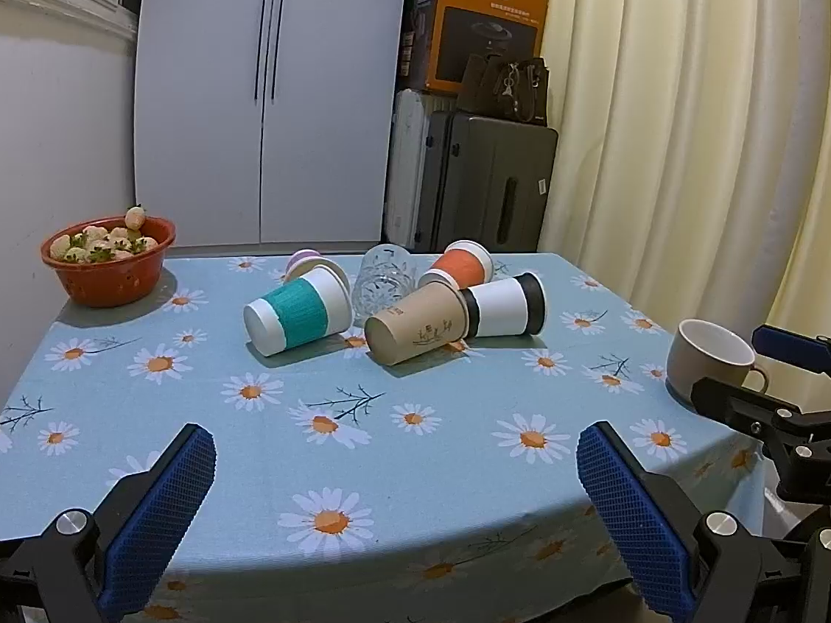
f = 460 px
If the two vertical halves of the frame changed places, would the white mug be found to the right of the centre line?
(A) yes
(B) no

B

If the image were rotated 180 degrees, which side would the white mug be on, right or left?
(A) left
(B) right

A

